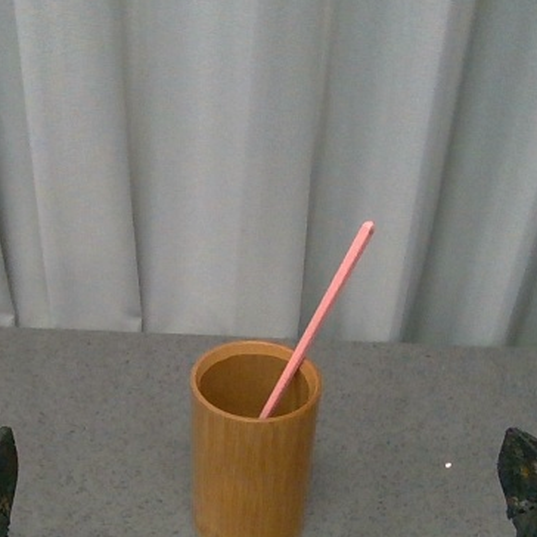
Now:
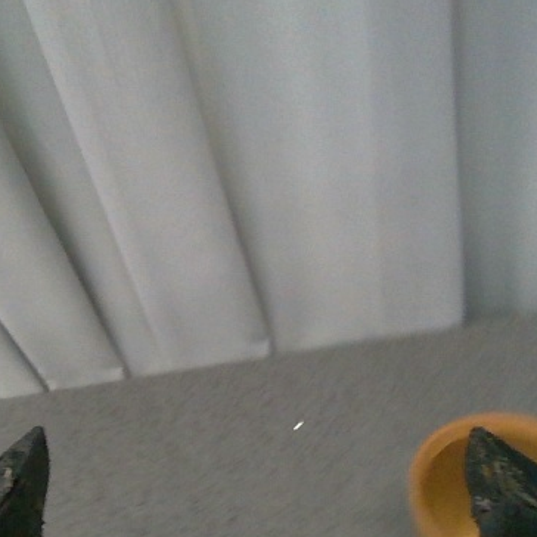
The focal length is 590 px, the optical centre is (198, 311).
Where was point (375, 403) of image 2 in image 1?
hidden
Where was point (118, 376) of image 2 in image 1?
[8, 323]
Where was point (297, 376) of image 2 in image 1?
[155, 349]
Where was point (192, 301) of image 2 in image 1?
[84, 265]
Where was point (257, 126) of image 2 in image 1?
[164, 137]
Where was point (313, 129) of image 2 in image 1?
[204, 148]
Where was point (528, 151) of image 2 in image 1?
[356, 209]
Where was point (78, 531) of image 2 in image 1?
out of view
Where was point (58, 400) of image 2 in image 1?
out of view
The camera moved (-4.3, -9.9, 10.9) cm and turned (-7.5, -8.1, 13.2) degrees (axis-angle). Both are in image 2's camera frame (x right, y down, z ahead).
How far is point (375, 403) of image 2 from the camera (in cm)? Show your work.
Same point in image 1: hidden, so can't triangulate
Depth by eye ≈ 47.2 cm
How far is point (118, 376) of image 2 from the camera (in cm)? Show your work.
Same point in image 1: (8, 323)
Lens distortion: small
Without the rotation = (8, 323) rotated by (7.5, 8.1, -13.2) degrees = (95, 279)
Disparity in y = 279 - 376 = -97 px
Pixels from centre = 279 - 311 = -32 px
Depth = (focal length × move down - pixels from centre × move ahead) / disparity = (590 × (-9.9) - (-32) × 10.9) / (-97) = (-5841 - (-348.8)) / (-97) = -5492.2 / (-97) = 56.6 cm
